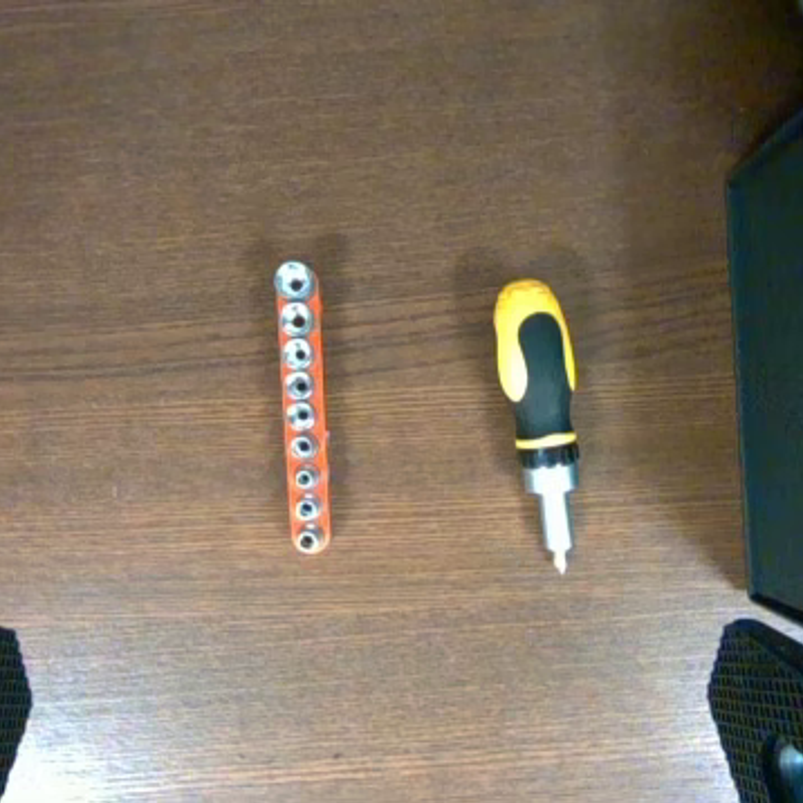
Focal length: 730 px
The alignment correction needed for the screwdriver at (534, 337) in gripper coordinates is 0.06 metres to the right and 0.03 metres down.
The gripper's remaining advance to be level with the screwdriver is 0.19 metres.
